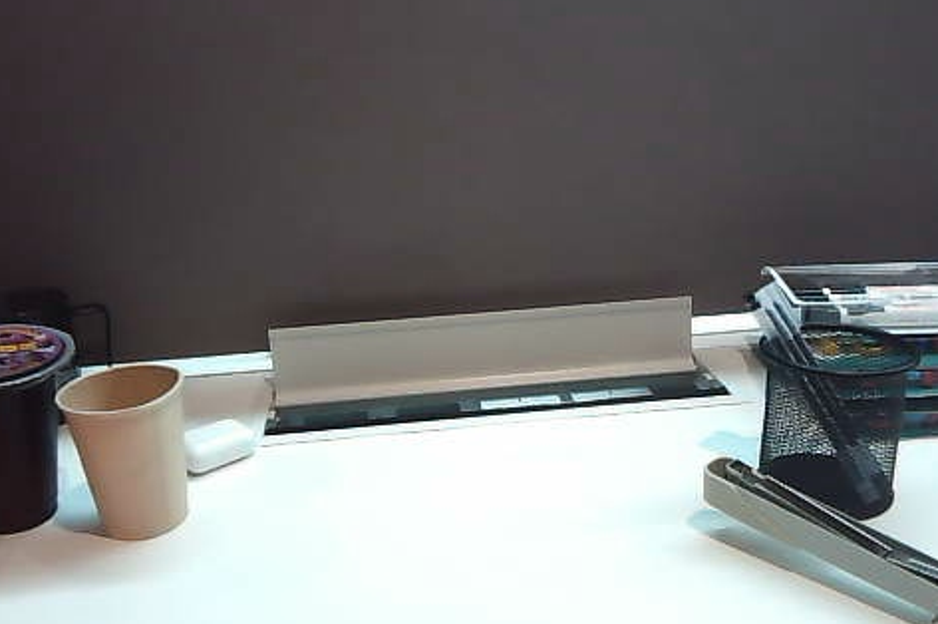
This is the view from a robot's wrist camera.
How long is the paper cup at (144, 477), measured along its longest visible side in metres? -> 0.107 metres
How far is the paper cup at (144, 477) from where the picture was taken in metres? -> 0.544 metres
